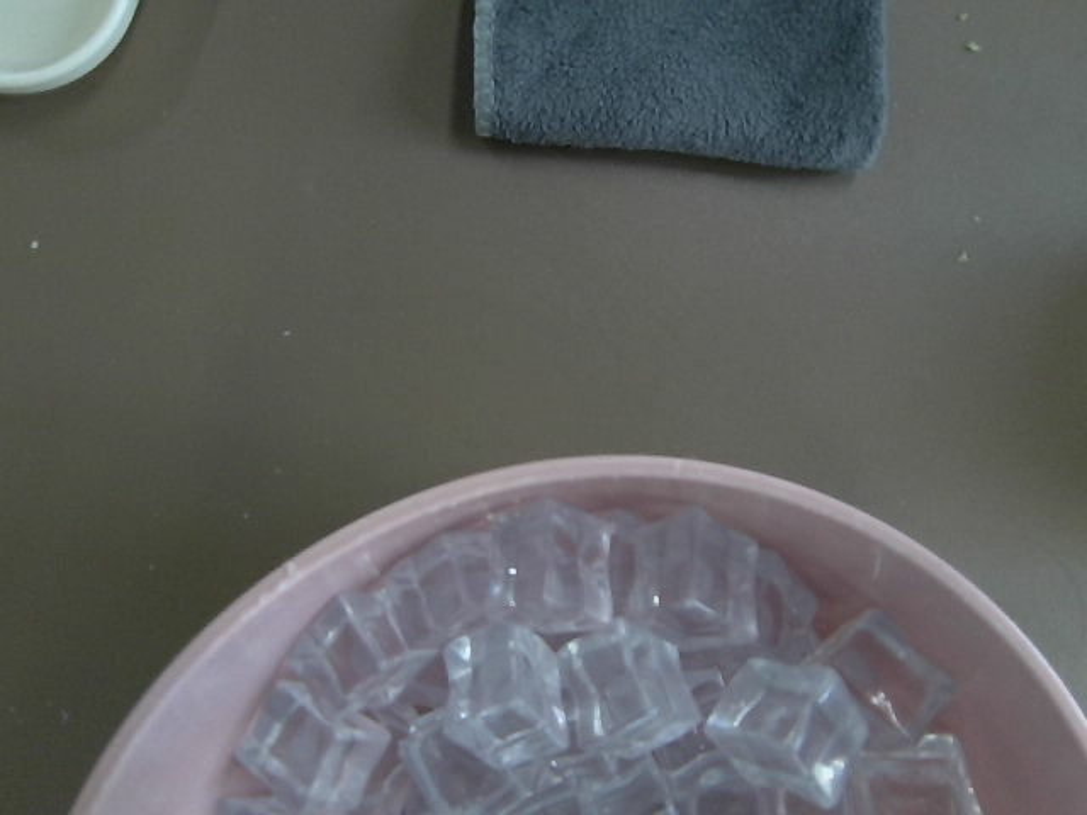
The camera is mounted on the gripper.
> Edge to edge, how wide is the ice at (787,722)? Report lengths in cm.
3.1 cm
